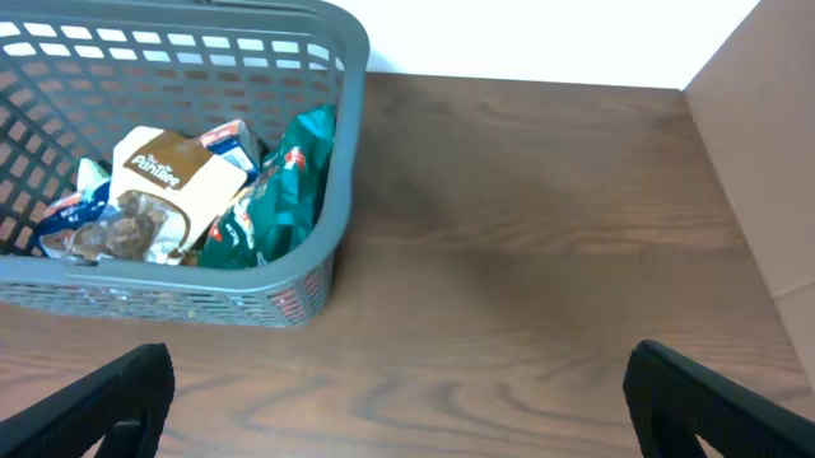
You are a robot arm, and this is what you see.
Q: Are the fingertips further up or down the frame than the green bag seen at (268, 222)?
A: down
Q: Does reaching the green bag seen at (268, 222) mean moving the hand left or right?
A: left
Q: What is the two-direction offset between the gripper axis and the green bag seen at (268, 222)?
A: left 12.8 cm, down 8.3 cm
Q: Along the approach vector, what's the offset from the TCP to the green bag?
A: 27.8 cm
